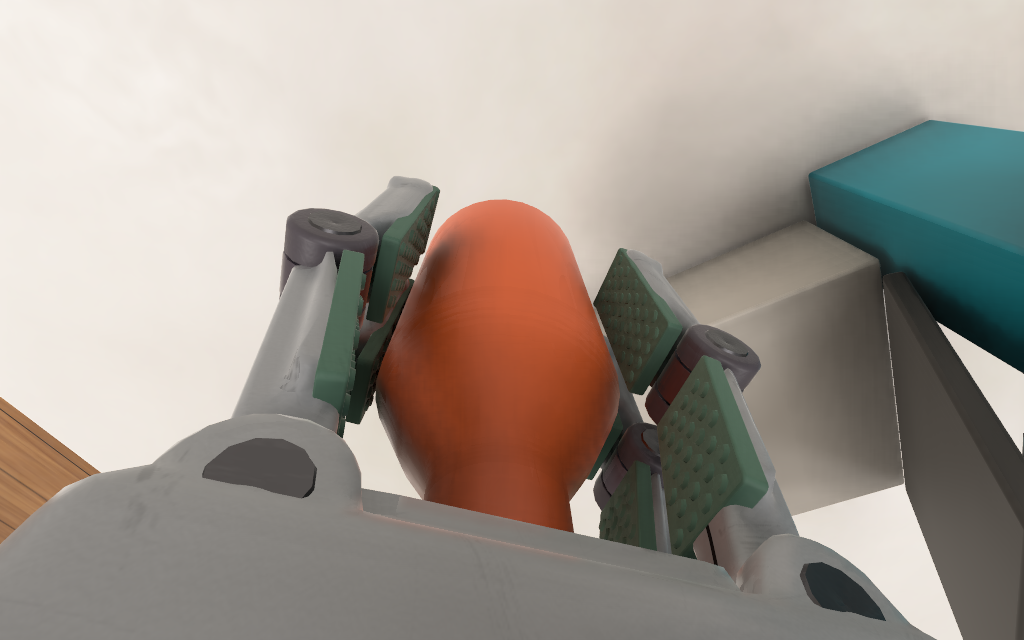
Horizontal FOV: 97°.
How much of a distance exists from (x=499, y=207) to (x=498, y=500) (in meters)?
0.103

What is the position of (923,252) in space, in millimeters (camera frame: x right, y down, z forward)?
(163, -27, 180)

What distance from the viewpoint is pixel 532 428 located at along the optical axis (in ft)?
0.259

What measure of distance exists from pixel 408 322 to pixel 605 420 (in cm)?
4.7

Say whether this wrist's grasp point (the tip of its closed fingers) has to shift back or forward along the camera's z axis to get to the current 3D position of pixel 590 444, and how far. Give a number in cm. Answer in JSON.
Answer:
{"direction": "back", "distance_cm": 4.1}

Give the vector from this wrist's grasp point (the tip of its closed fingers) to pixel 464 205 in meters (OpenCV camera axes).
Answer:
(-0.024, -0.062, 0.119)

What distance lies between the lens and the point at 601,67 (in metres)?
0.216

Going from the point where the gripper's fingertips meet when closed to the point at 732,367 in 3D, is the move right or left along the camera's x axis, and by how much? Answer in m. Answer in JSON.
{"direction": "right", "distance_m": 0.045}

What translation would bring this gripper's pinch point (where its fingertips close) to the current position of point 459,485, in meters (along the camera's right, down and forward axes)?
(-0.006, 0.027, -0.058)

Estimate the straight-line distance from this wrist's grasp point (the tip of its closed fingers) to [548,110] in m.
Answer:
0.142

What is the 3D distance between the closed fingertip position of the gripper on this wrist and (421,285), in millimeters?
27

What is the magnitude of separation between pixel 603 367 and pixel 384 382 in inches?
1.83

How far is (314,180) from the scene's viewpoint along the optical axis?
0.794 feet

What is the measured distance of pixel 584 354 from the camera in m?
0.092

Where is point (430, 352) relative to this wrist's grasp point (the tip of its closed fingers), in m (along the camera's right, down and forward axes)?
(-0.014, 0.007, -0.041)

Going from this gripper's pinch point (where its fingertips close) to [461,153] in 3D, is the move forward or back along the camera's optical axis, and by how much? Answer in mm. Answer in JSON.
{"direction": "forward", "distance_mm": 106}

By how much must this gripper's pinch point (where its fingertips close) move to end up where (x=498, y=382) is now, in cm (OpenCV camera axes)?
(-0.1, 1.2, -4.8)

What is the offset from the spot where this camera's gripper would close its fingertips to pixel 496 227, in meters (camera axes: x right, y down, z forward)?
(-0.003, -0.026, 0.001)

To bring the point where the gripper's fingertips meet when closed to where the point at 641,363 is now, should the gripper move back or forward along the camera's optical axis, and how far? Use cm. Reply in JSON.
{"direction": "back", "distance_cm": 2.5}

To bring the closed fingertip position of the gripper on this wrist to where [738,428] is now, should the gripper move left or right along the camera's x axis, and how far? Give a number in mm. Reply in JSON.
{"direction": "right", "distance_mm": 36}
